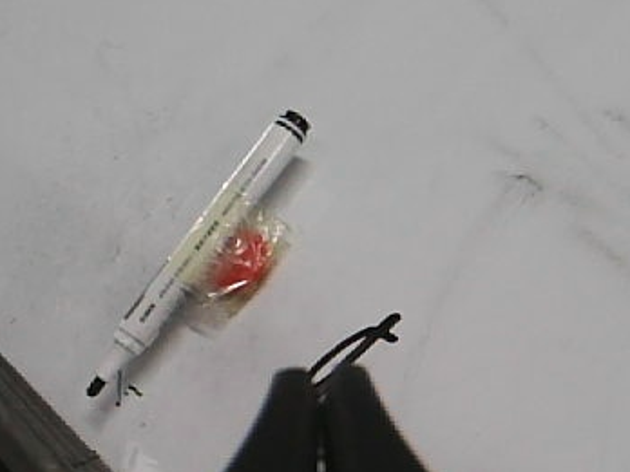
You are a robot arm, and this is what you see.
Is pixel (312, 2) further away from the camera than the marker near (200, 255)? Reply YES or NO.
YES
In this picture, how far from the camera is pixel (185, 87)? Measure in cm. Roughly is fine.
Depth: 45 centimetres.
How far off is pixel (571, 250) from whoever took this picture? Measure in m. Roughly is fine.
Roughly 0.32 metres from the viewpoint.
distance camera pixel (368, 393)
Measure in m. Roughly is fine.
Around 0.10 metres.
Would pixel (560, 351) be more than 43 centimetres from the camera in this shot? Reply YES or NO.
NO
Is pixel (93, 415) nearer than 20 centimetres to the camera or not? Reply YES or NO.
NO
